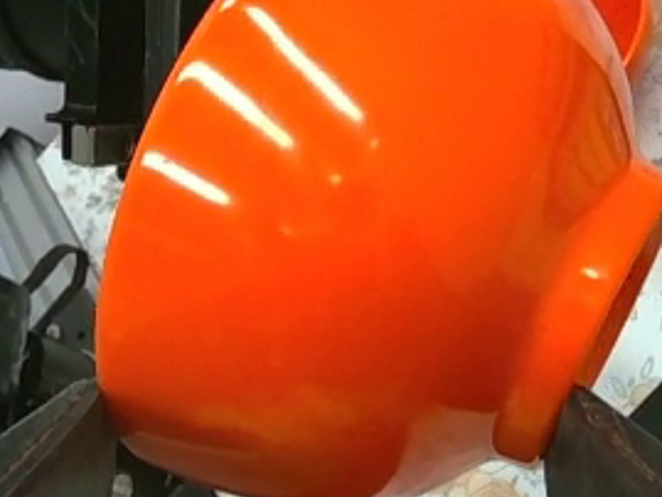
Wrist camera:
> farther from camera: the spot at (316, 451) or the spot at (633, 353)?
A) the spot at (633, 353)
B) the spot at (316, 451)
A)
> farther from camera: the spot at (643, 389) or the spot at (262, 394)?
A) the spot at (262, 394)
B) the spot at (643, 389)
B)
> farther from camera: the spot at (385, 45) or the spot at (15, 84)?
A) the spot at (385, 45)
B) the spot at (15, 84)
B)
